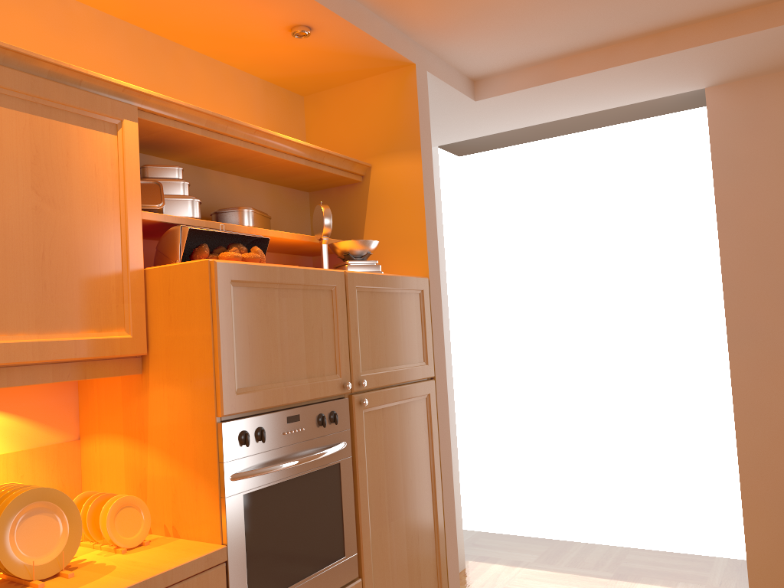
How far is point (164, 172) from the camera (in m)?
2.224
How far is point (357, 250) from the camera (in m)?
2.580
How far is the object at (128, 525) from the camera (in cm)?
177.5
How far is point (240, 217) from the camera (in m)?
2.505
